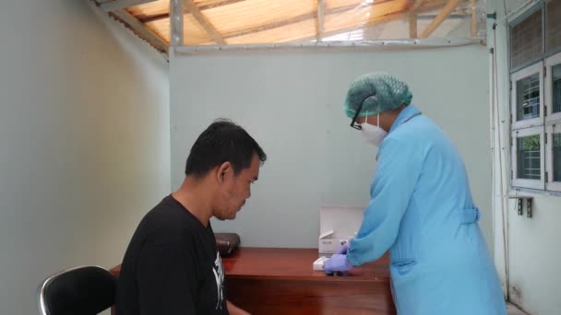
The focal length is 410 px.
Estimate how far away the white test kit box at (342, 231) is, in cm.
188.6
